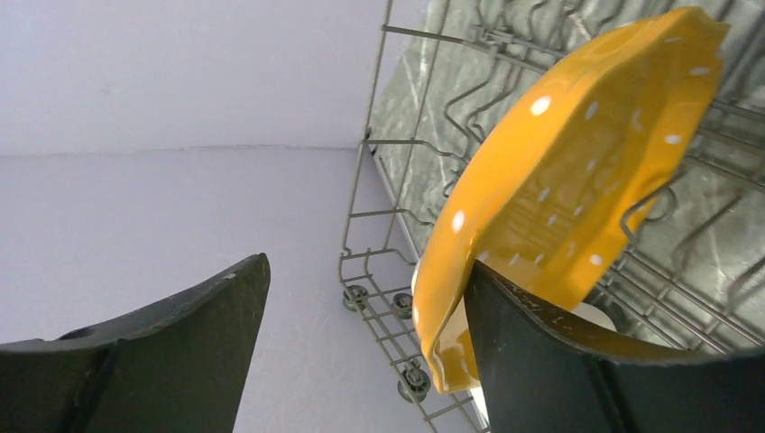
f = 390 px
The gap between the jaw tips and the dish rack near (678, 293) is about 208 millimeters.
